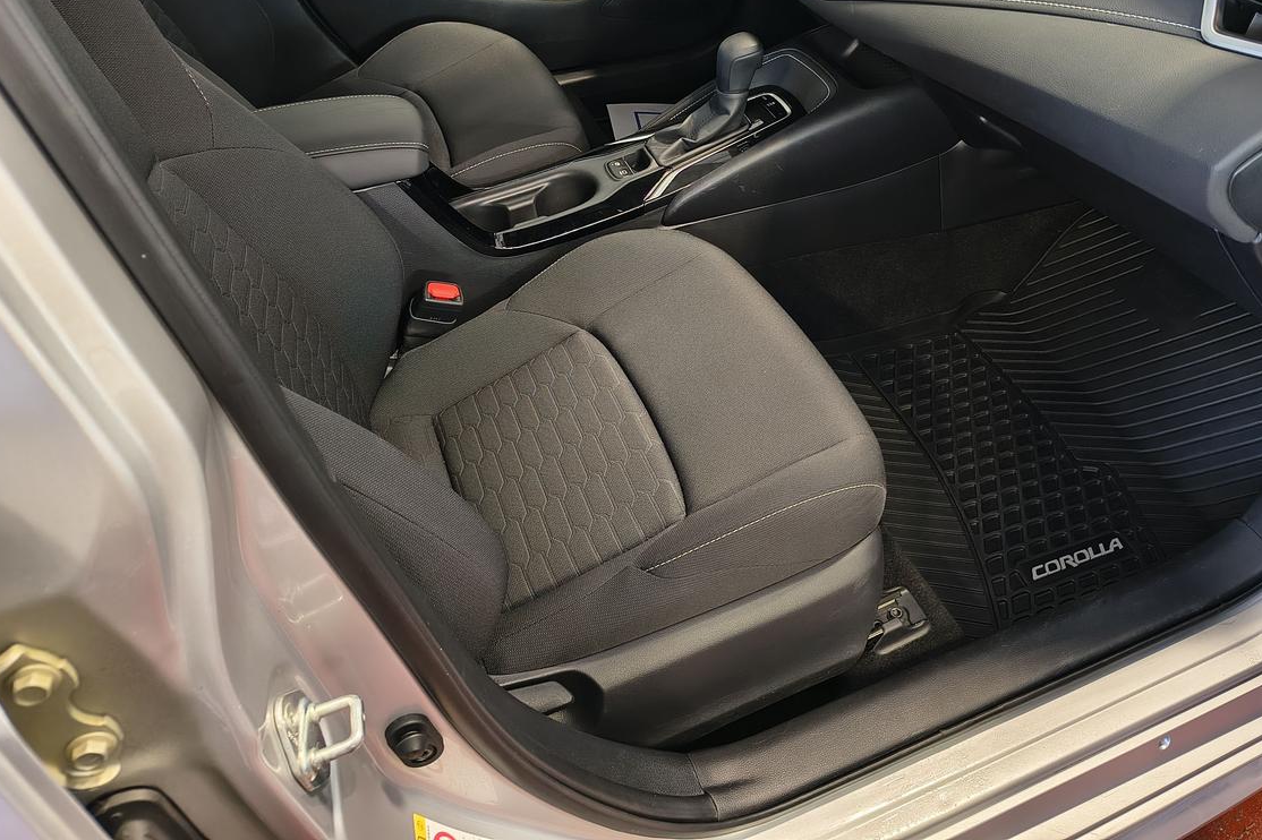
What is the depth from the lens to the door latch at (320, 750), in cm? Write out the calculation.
Edge pixels: (306, 695), (306, 792)
Physical span across the view ≈ 5.3 cm
Apparent span = 792 - 695 = 97 px
Focal length ≈ 1000 px
Depth = focal length · physical span / apparent span = 1000 · 5.3 / 97 = 54.6 cm
